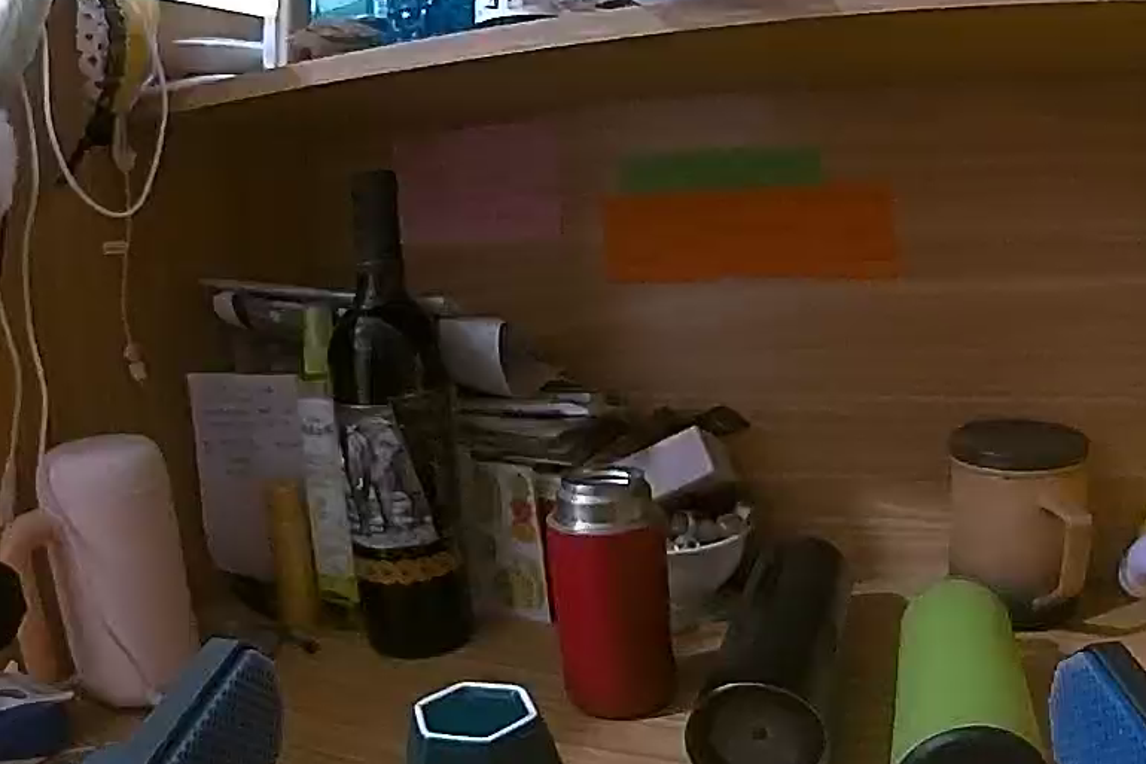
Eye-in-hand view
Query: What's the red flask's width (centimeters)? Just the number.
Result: 5.8
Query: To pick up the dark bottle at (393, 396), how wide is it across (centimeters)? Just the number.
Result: 6.8
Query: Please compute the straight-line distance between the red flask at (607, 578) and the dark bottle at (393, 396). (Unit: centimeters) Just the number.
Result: 16.8
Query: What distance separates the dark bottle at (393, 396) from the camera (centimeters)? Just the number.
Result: 51.1
